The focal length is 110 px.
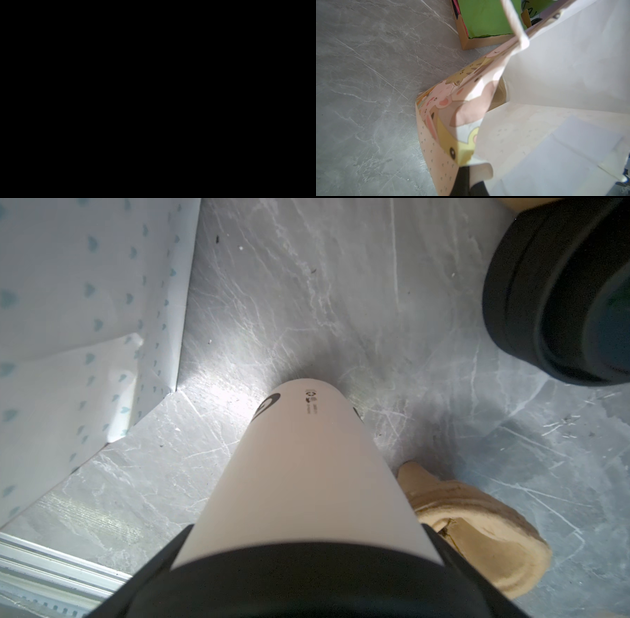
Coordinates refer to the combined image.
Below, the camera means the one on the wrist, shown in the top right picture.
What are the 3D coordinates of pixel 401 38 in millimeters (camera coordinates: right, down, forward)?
(-169, -135, 274)

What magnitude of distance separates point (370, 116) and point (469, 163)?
0.933 ft

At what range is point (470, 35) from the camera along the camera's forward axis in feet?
0.867

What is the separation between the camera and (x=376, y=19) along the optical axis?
0.260 meters

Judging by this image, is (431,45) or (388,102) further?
(431,45)

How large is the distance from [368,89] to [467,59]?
0.250 m

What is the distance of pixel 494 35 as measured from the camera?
289 millimetres

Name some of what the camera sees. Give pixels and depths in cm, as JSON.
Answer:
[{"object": "napkin", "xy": [486, 17], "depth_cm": 29.0}, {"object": "tray", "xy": [486, 41], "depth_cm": 30.3}]

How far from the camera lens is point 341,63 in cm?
23.9

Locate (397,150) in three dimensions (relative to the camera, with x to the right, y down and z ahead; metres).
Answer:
(-0.173, 0.122, 0.263)

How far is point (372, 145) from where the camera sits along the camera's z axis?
0.819ft

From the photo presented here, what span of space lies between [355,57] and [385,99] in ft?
0.349

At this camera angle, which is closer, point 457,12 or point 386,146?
point 386,146

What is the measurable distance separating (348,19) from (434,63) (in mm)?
200

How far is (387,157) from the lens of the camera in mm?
257

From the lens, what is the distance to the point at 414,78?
27.9 centimetres

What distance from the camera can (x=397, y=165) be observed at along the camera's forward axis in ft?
0.860
